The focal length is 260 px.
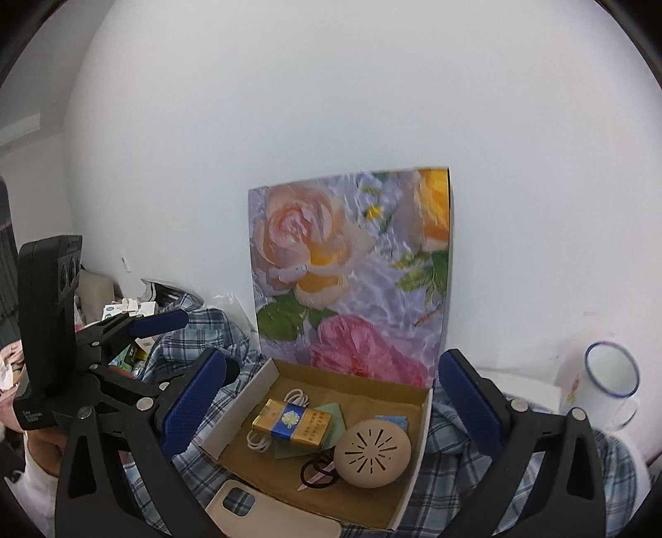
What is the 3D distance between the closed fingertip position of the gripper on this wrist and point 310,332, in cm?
24.4

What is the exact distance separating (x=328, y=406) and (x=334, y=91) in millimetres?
423

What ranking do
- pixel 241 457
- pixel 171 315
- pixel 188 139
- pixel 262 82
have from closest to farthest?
pixel 171 315, pixel 241 457, pixel 262 82, pixel 188 139

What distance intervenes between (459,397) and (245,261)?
43.7 cm

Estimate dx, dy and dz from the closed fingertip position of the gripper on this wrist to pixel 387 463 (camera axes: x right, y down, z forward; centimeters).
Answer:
(5.6, 14.9, 7.0)

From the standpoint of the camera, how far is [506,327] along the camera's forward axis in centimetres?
29.8

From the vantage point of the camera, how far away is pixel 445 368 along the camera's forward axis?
99 mm

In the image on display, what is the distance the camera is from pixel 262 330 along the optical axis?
1.382ft

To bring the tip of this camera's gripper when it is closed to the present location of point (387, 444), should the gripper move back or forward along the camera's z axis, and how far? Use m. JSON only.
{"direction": "forward", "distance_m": 0.088}

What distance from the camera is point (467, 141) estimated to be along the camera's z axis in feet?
0.767

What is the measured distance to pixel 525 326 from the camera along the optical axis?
0.283m

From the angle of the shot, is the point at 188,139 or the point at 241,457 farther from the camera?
the point at 188,139

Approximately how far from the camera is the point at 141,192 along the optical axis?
0.561 meters

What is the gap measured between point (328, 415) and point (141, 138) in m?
0.794

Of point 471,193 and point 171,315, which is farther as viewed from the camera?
point 471,193

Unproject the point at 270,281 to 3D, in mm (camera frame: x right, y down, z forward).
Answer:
(-94, 6, 389)

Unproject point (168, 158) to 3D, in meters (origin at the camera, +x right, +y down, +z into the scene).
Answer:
(-0.380, -0.277, 0.457)

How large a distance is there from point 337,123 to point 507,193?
9.14 inches

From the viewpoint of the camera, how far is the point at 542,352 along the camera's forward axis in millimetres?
280

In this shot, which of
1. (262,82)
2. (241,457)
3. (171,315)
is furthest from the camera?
(262,82)

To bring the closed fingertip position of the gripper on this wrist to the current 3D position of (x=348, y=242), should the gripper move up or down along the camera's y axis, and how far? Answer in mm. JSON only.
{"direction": "up", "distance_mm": 79}

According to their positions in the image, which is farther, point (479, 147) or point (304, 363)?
point (304, 363)

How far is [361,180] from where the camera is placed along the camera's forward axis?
28.3cm

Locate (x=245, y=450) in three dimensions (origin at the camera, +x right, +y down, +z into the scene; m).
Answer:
(-0.113, 0.227, 0.265)

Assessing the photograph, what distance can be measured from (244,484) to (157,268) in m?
0.687

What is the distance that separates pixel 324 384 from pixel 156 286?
1.698 feet

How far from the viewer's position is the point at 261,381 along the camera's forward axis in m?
0.346
